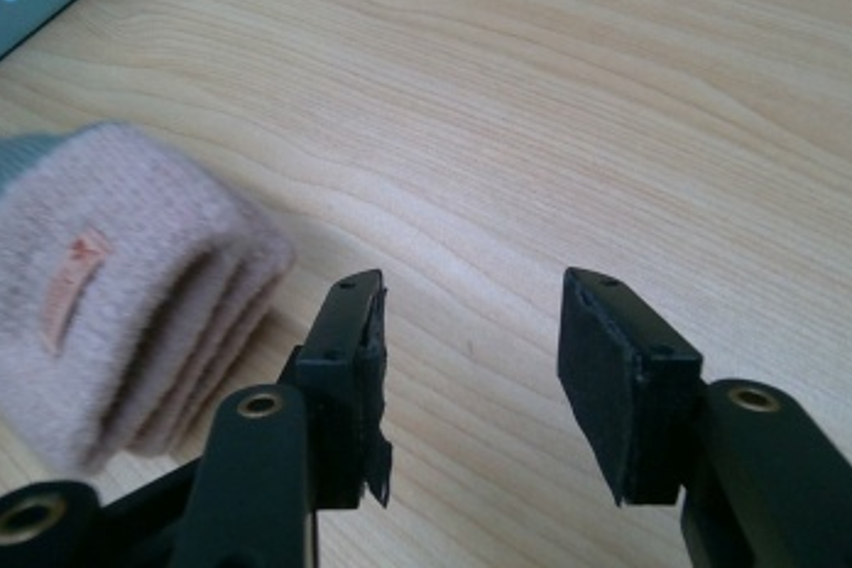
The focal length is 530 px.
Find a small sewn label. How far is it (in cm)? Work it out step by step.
Position in the image: (86, 253)
Endpoints: (44, 337), (98, 232)
Size in the image = sqrt((98 - 44)**2 + (337 - 232)**2) = 118 px
True size ~ 2.9 cm
Distance from the camera = focal length * true size / size in the image = 530 * 2.9 / 118 = 13.0 cm
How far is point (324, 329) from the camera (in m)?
0.08
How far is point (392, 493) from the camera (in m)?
0.15
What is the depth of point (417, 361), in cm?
16.5
